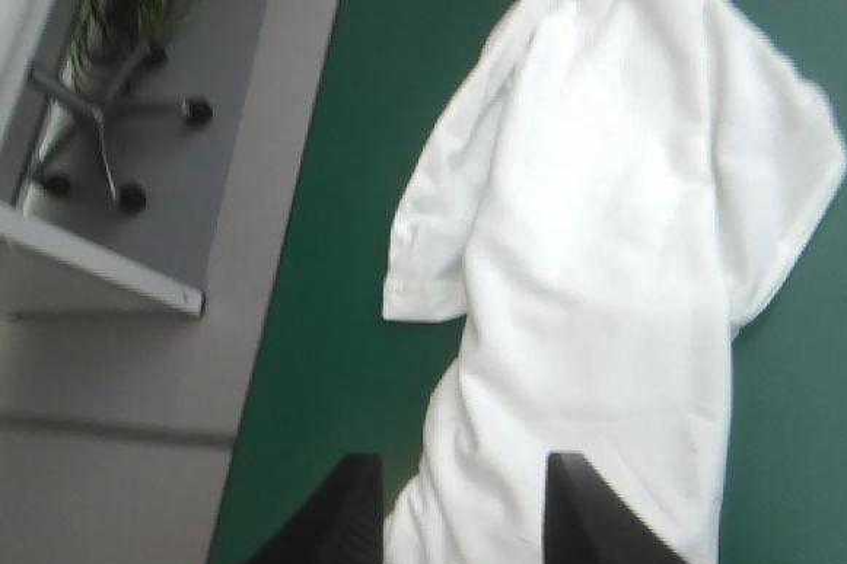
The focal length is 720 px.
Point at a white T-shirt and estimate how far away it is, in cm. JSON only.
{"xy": [613, 292], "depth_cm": 37.8}
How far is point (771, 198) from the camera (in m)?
0.391
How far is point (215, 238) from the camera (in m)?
1.448
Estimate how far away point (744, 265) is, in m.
0.377
